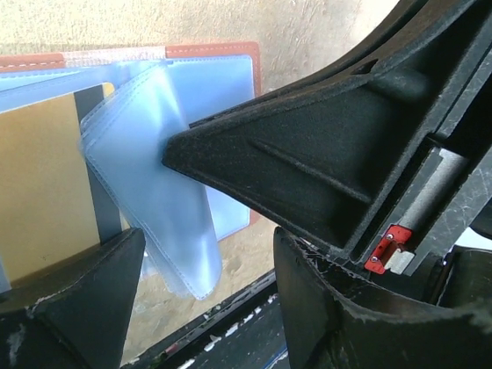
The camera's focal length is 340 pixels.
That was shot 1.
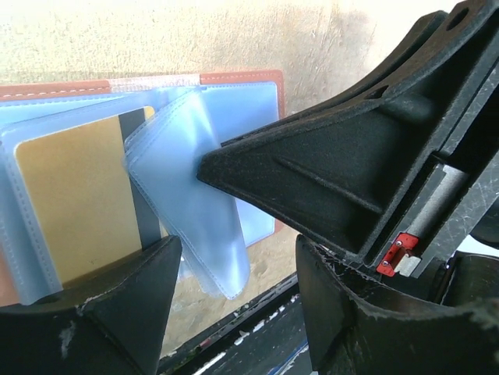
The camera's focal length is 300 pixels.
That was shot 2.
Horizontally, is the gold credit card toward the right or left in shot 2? Left.
